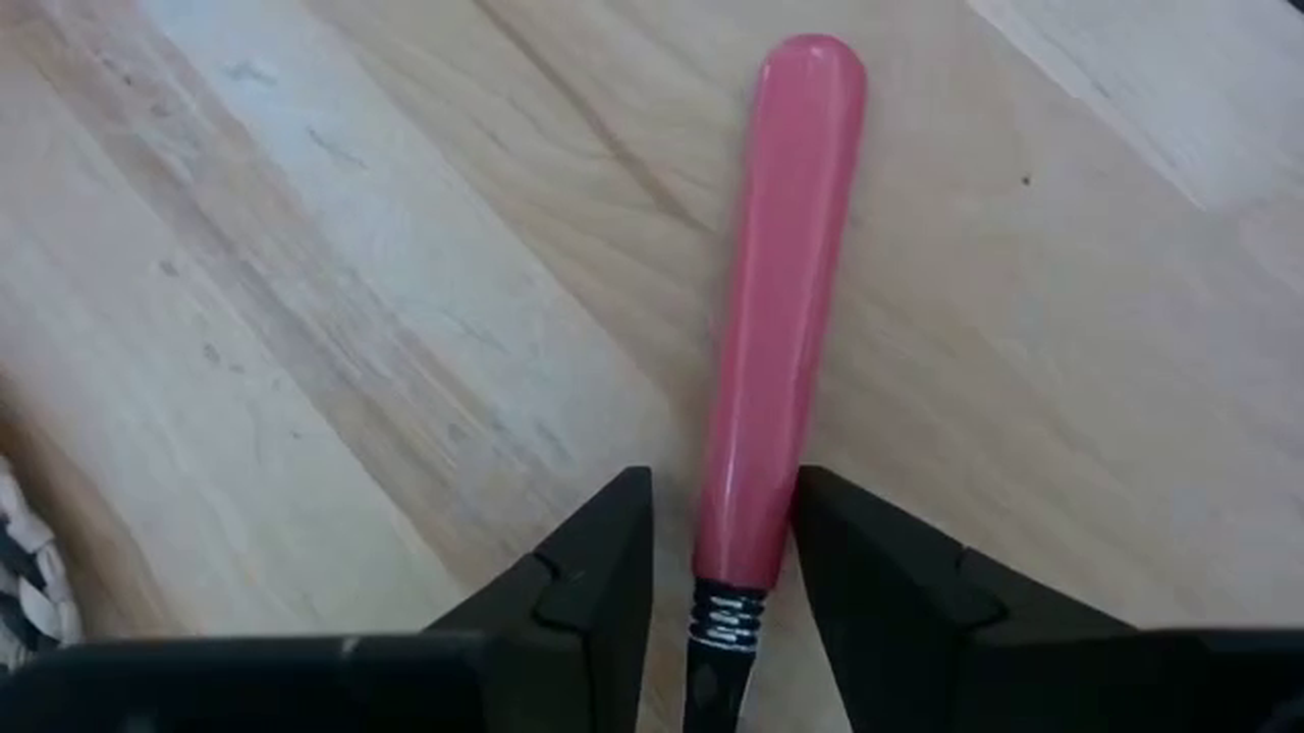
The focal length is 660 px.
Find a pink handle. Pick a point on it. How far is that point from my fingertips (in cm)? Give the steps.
Where the fingertips would meet: pixel (718, 489), depth ≈ 11.0 cm
Pink handle: pixel (807, 113), depth ≈ 9.7 cm
Ahead = object depth - fingertip depth = 9.7 - 11.0 = -1.3 cm
Right of the fingertips ≈ 1.2 cm
Down from the fingertips ≈ -5.7 cm
Straight-line distance = √(ahead² + right² + down²) = √((-1.3)² + 1.2² + (-5.7)²) = 6.0 cm
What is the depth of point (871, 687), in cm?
7.8
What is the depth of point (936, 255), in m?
0.109
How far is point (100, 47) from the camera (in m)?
0.116
